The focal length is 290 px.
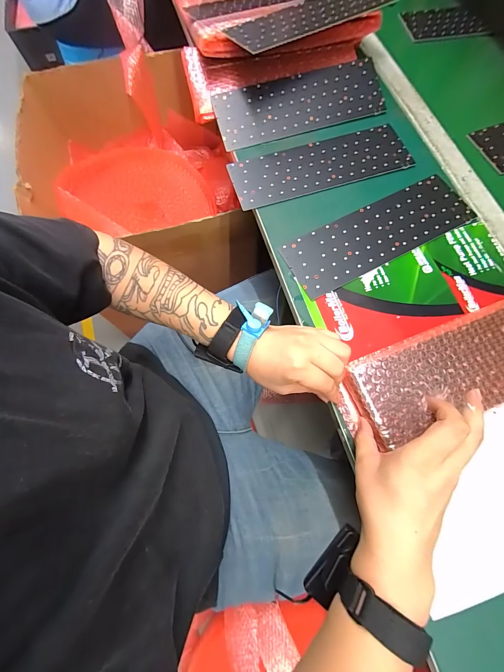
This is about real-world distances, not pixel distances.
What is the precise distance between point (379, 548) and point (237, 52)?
2.220 feet

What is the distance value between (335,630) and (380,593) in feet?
0.160

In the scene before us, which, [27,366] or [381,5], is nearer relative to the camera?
[27,366]

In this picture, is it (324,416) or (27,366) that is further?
(324,416)

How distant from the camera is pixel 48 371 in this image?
20.5cm

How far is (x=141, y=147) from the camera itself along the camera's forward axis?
880mm

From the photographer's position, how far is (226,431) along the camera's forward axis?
448mm

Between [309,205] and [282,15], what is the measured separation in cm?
30.8

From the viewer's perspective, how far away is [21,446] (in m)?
0.162

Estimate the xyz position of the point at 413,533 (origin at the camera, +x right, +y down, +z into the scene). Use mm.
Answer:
(130, 159, 233)

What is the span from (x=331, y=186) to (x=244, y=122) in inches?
7.18

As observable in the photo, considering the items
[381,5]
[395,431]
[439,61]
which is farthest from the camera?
[439,61]

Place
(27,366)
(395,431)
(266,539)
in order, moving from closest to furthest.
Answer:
(27,366), (395,431), (266,539)

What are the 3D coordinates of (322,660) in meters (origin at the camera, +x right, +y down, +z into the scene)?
(0.054, 0.249, 0.221)

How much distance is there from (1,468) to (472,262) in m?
0.531

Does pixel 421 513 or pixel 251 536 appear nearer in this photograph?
pixel 421 513

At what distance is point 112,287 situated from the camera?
33.8 centimetres

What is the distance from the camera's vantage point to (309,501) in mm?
446

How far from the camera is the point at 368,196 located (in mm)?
435

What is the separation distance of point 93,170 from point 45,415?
87.2cm

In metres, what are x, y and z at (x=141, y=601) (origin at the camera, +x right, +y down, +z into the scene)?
(-0.071, 0.171, 0.186)

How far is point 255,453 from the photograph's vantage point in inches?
18.14

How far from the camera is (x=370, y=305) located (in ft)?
1.254
